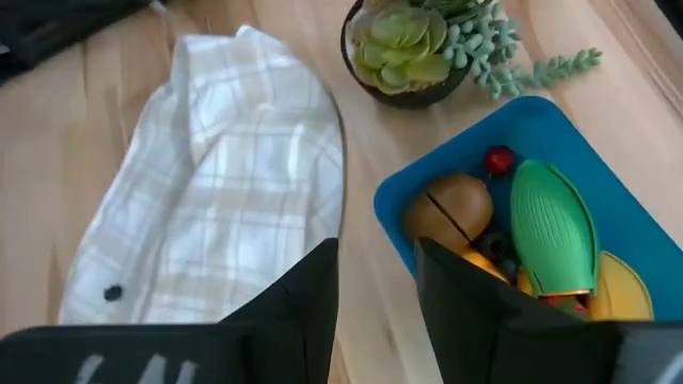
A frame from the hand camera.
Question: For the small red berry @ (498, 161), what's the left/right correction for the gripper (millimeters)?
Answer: Right: 99 mm.

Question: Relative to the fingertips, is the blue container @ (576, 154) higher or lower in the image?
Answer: Higher.

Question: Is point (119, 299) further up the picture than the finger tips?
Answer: No.

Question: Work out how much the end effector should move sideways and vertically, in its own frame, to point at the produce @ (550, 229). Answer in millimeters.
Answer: Right: 113 mm and down: 40 mm.

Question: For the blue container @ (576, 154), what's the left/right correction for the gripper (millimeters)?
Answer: Right: 126 mm.

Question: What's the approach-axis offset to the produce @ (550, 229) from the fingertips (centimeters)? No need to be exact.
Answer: About 10 cm.

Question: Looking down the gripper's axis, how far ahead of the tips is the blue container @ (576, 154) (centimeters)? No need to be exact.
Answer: About 11 cm.

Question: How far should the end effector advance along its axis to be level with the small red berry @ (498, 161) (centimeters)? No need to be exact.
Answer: About 15 cm.

